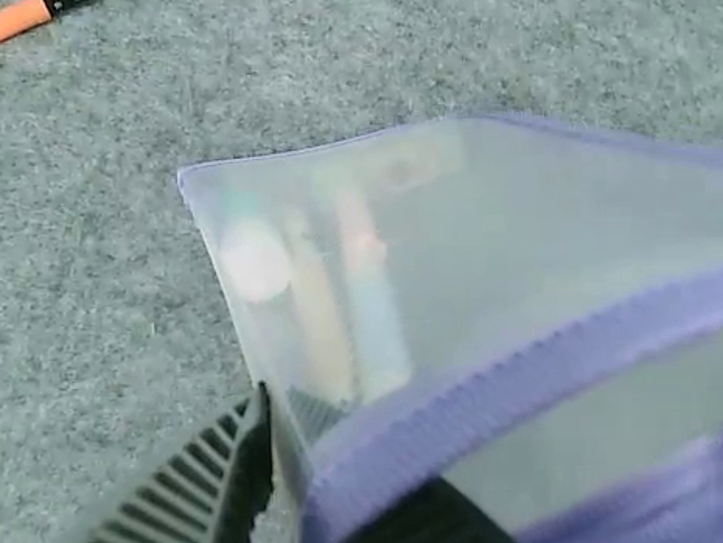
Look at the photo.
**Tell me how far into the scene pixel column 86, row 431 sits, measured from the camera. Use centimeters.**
25.5 centimeters

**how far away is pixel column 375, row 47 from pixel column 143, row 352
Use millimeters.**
161 millimeters

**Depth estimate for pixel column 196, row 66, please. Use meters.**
0.288 meters

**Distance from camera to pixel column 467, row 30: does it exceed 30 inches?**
No

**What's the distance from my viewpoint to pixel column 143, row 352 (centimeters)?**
26.4 centimeters

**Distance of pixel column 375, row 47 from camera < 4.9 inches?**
No

